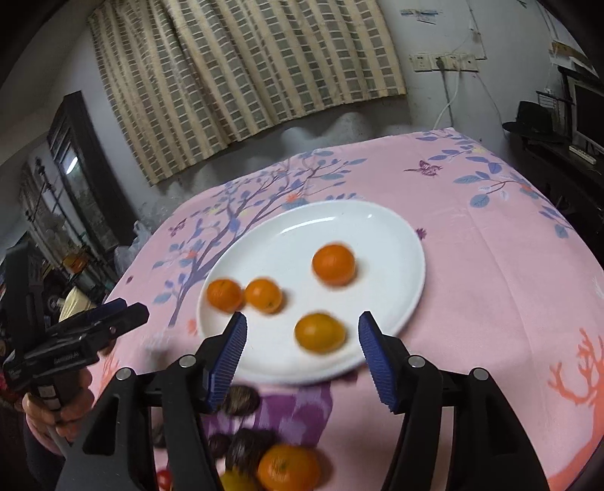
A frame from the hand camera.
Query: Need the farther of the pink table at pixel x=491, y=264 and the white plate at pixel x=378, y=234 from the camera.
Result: the white plate
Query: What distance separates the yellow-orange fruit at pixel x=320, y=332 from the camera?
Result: 16.9 cm
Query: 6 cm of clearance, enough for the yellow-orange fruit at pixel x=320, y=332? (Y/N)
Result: Y
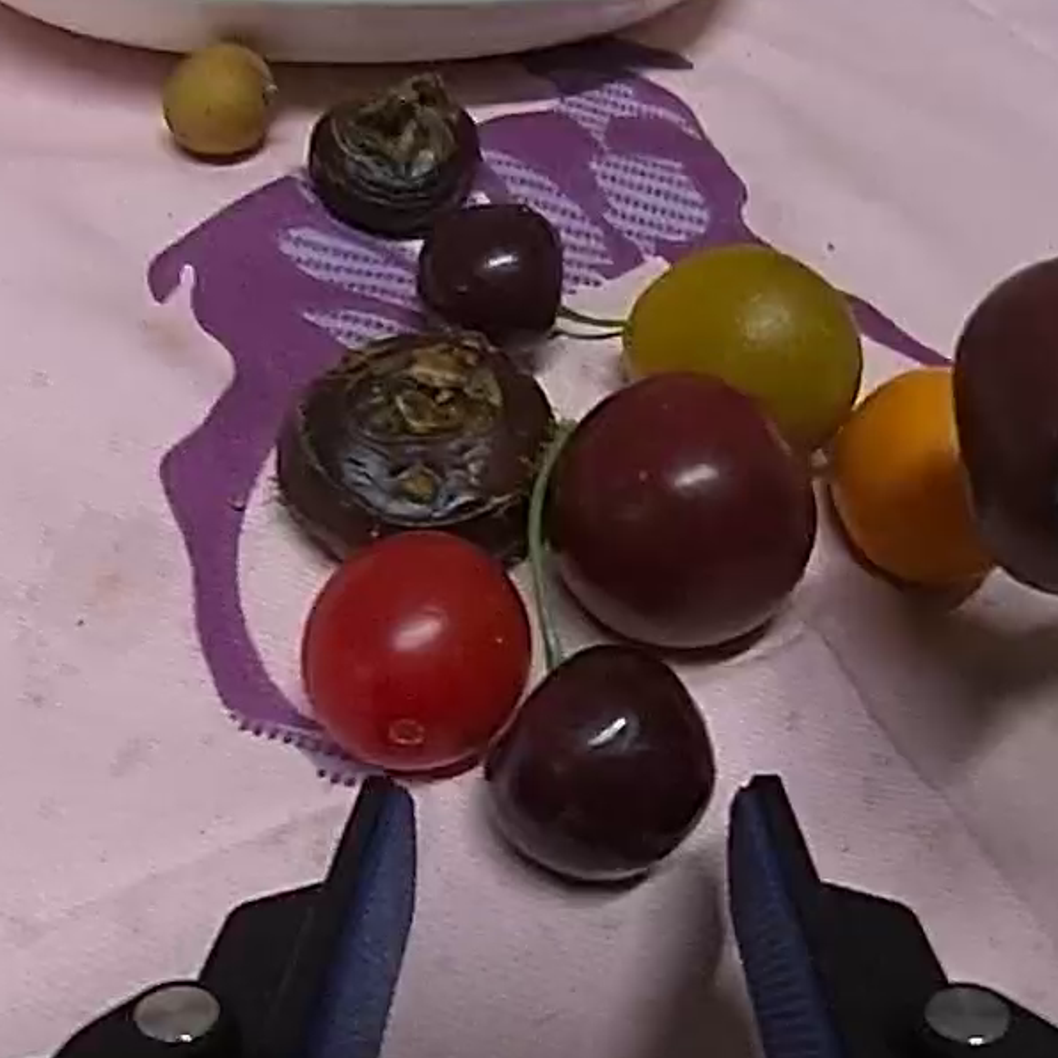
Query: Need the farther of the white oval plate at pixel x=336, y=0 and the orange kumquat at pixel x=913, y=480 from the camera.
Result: the white oval plate
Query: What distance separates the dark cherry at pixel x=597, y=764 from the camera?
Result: 12.0 cm
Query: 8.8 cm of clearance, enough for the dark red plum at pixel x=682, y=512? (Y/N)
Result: Y
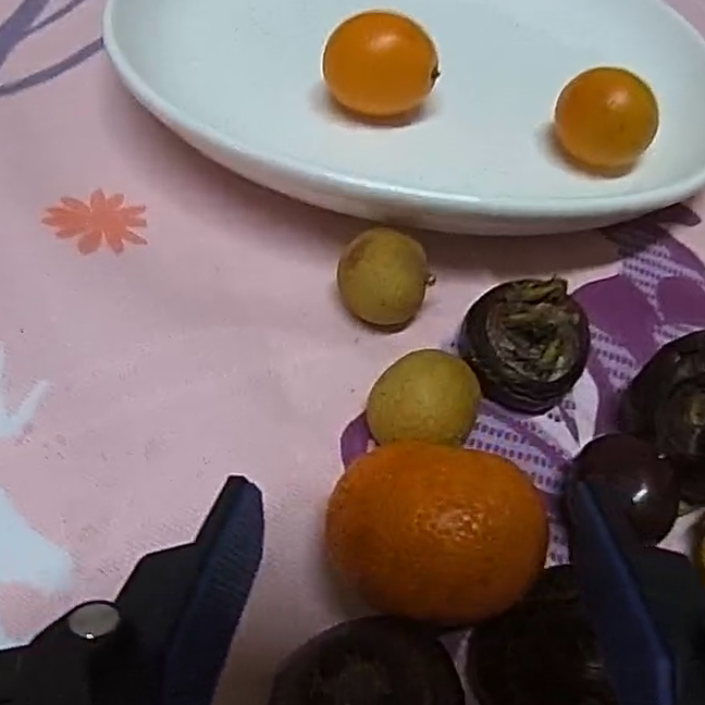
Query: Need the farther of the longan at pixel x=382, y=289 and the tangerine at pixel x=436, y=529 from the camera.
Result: the longan
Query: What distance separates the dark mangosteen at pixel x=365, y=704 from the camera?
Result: 10.4 cm
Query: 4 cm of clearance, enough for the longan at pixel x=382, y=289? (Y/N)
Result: Y
